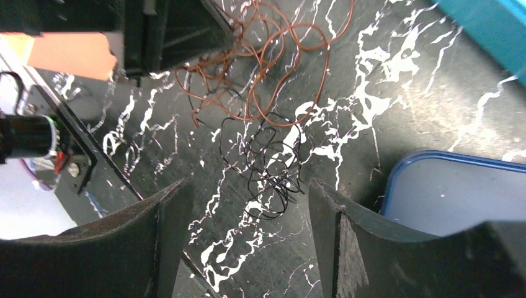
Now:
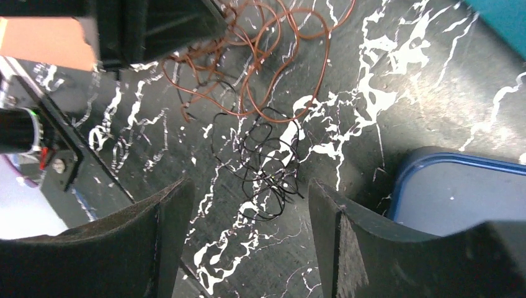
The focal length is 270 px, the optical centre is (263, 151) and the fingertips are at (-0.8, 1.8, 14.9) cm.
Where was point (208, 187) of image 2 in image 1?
[215, 188]
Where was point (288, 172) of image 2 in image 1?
[290, 173]
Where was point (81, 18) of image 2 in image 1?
[109, 33]
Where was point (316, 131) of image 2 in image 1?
[316, 134]
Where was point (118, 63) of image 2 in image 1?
[139, 71]
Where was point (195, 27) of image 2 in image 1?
[206, 40]
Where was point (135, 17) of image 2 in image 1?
[155, 32]
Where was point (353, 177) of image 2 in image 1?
[352, 177]
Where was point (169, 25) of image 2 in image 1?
[183, 38]
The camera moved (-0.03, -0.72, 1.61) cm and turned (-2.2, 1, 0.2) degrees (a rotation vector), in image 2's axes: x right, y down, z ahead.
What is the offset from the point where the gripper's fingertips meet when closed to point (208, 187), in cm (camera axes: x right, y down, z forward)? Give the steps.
In image 1: (215, 188)
Lens distortion: small
Without the rotation = (215, 188) rotated by (2.2, -1, -0.2) degrees = (210, 178)
Shift in y = 178 - 187 = -9 px, too small to triangulate
Depth ~ 26.1 cm
Right of the camera = (x - centre x) * depth / focal length = (208 - 263) * 26.1 / 270 = -5.3 cm
Down from the camera = (y - centre y) * depth / focal length = (187 - 151) * 26.1 / 270 = 3.5 cm
Offset = (right, down, depth) - fingertips = (-5.3, 3.5, 26.1) - (-0.8, 1.8, 14.9) = (-4.5, 1.7, 11.2) cm
If I closed now, would that point be between the fingertips? no
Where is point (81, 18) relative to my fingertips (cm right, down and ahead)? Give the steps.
In image 1: (109, 33)
Lens distortion: small
Without the rotation = (109, 33) rotated by (2.2, -1, -0.2) degrees = (99, 20)
Shift in x = 99 - 81 = 18 px
Pixels from centre = 99 - 263 = -164 px
Depth = (focal length * move right - pixels from centre * move ahead) / shift = (270 * (-0.03) - (-164) * 1.61) / 18 = (-8.1 - (-264.04)) / 18 = 255.94 / 18 = 14.2 cm
Right of the camera ~ -9.7 cm
Down from the camera ~ -7.1 cm
Offset = (right, down, depth) - fingertips = (-9.7, -7.1, 14.2) - (-0.8, 1.8, 14.9) = (-8.9, -8.9, -0.7) cm
If I closed now, would that point be between the fingertips? no
